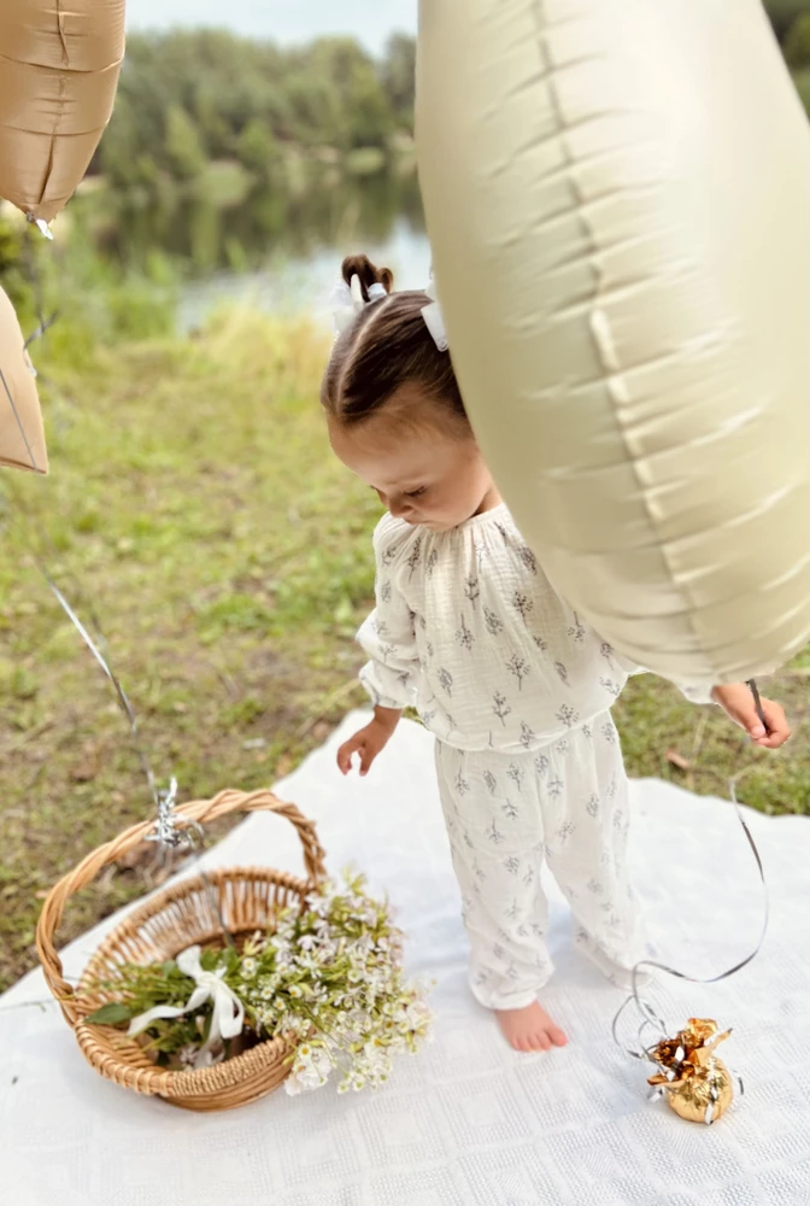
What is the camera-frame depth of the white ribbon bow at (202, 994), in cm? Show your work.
Opposite edges: (197, 945), (130, 1037)
Physical size parallel to the image plane ~ 15.5 cm
Size in pixels = sqrt((197 - 130)**2 + (1037 - 945)**2) = 114 px
Focal length ~ 970 px
Depth = focal length * physical size / size in pixels = 970 * 15.5 / 114 = 131.9 cm
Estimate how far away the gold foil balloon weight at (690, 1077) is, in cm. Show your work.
Opposite edges: (694, 1017), (694, 1123)
Physical size parallel to the image plane ~ 13.3 cm
Size in pixels = 1123 - 1017 = 106 px
Depth = focal length * physical size / size in pixels = 970 * 13.3 / 106 = 121.7 cm
